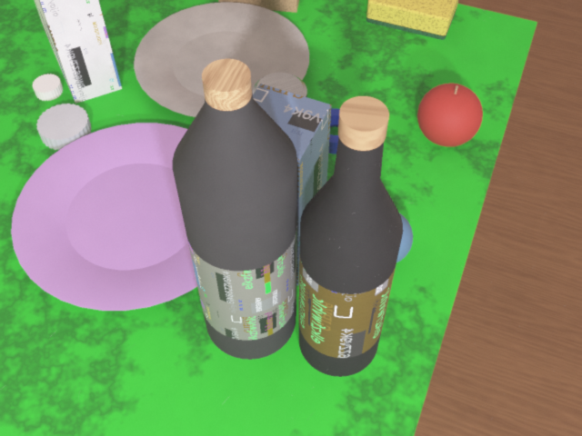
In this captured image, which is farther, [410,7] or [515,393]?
[515,393]

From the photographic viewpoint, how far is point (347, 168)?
0.44m

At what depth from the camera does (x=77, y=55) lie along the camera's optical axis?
0.80 meters

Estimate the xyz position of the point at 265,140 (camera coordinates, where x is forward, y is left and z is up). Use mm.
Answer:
(456, 16, 51)

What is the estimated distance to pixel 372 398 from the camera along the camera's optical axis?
0.63 metres

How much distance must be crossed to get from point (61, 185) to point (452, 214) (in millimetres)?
428

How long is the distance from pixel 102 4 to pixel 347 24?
0.34 m

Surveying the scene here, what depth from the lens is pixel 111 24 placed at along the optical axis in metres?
0.94

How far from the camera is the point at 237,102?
1.401 feet

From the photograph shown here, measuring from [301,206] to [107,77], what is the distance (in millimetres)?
374

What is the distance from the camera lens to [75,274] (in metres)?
0.69

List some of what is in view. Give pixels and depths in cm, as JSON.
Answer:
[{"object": "bottle", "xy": [240, 214], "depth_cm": 46.9}, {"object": "cap", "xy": [47, 87], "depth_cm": 85.1}]

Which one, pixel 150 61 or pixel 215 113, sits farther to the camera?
pixel 150 61

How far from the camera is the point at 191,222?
1.636 feet

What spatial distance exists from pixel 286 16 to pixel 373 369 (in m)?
0.53

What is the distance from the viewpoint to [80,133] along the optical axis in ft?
2.64

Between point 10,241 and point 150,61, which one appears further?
point 150,61

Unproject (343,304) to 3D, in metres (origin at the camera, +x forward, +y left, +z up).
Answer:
(0.533, -0.040, -0.067)
